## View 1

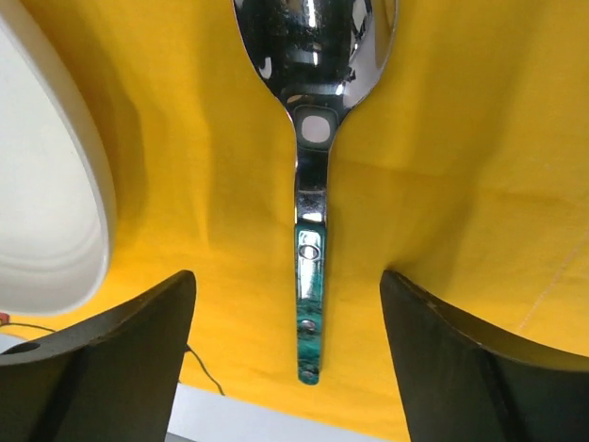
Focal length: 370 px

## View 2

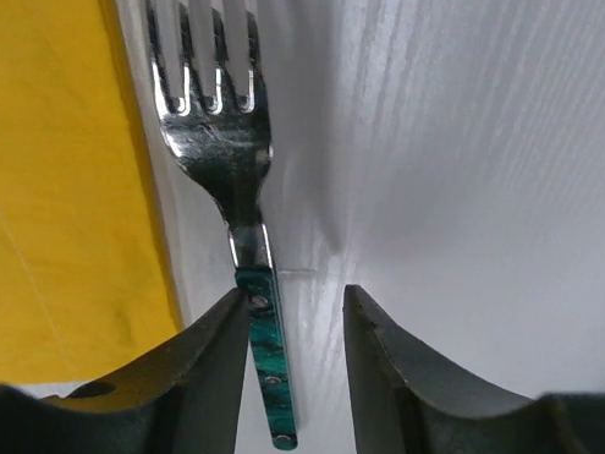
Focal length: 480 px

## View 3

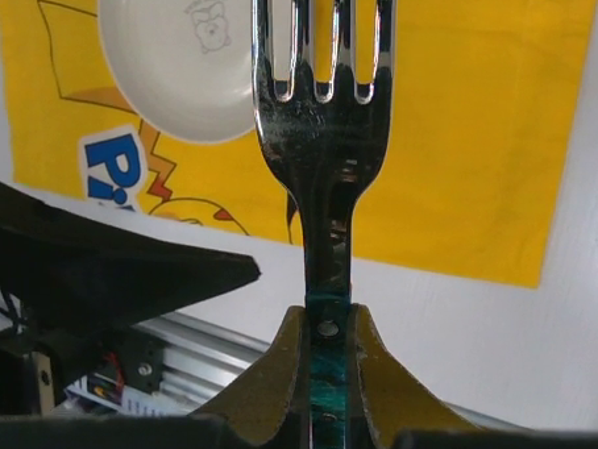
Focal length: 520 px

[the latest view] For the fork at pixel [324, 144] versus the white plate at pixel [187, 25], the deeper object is the white plate.
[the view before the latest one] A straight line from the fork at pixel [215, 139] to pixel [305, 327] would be 3 inches long.
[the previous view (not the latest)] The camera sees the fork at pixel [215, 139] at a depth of 4 inches.
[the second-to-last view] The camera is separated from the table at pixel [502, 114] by 5 inches.
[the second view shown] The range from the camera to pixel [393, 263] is 6 inches.
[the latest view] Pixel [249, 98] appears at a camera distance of 18 inches.
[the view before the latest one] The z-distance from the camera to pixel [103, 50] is 4 inches.
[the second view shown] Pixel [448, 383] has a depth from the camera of 3 inches.
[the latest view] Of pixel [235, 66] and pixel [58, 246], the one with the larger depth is pixel [235, 66].
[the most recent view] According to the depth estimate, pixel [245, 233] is 19 inches from the camera.
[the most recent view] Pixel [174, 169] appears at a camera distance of 20 inches.
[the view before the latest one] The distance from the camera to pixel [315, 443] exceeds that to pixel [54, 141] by 5 inches.
